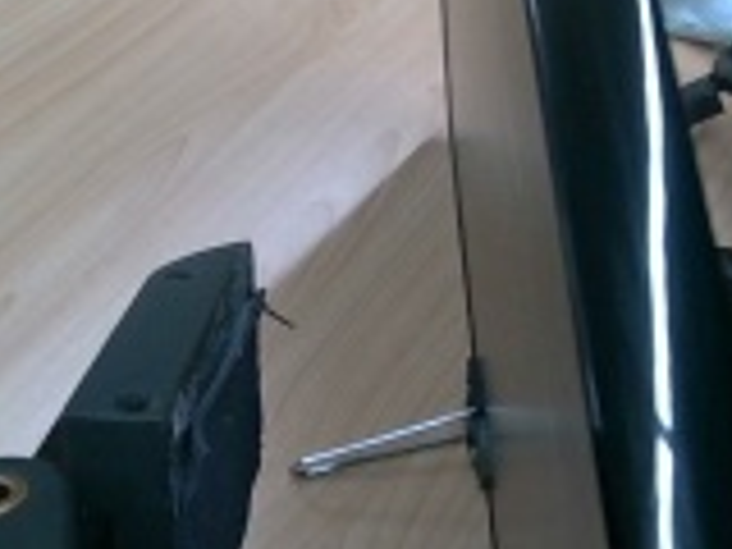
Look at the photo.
[request] Of the surface at x=89, y=455 and the surface at x=134, y=134, which has the smaller depth?
[reply] The surface at x=89, y=455.
[request] What's the camera's distance to the surface at x=98, y=199? Report lengths in mm.
[reply] 398 mm.
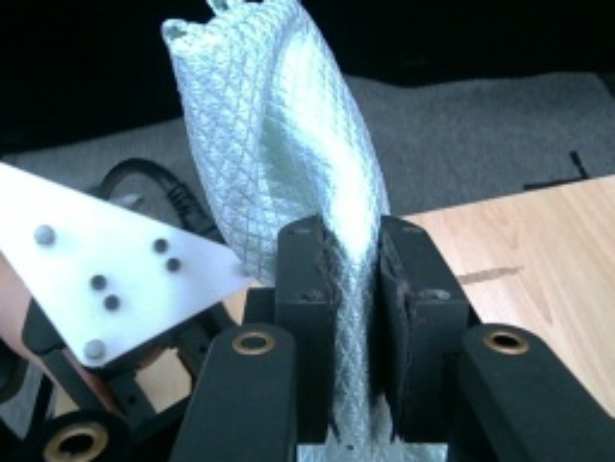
[request] Of the surface at x=594, y=350 and the surface at x=305, y=388, which has the smaller depth?
[reply] The surface at x=305, y=388.
[request] What's the camera's distance to the surface at x=441, y=288? Report lengths in mm.
[reply] 77 mm.
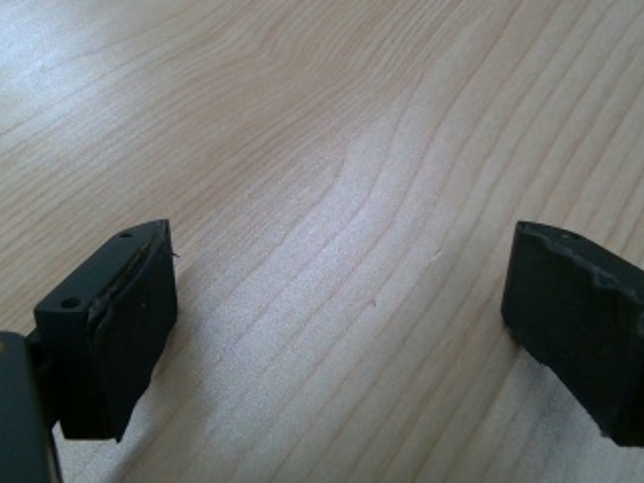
[request] Of the surface at x=339, y=415 and the surface at x=488, y=190, which has the smaller depth?
[reply] The surface at x=339, y=415.
[request] What's the camera's distance to the surface at x=21, y=113? Report lengths in mm.
[reply] 125 mm.
